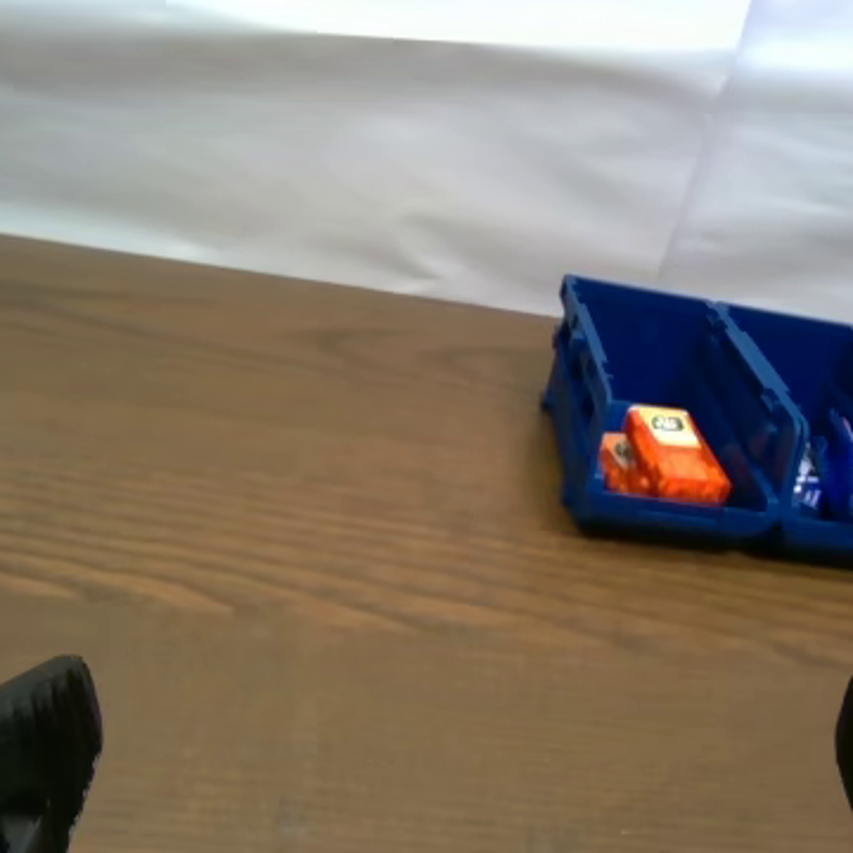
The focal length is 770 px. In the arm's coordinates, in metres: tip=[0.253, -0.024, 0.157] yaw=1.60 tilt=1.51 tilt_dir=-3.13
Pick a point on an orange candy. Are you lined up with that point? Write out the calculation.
Orange candy: pixel (676, 463)
Where the gripper would land, going straight down: below the picture
Gap right in the picture ≈ 0.118 m
Gap up in the picture ≈ 0.263 m
Picture right, in the arm's axes = (cos(yaw), sin(yaw)) = (cos(1.60), sin(1.60)) = (-0.029, 1.000)
Picture up, in the arm's axes = (-sin(yaw), cos(yaw)) = (-1.000, -0.029)
Move = gap right × picture right + gap up × picture up = 0.118 × (-0.029, 1.000) + 0.263 × (-1.000, -0.029) = (-0.266, 0.110) m
Goal = tip + move = (0.253, -0.024) + (-0.266, 0.110) = (-0.013, 0.086) m
Length of the move = √((-0.266)² + 0.110²) = 0.288 m
Lined up (within 0.02 m)? 0.288 ≥ 0.02, so no
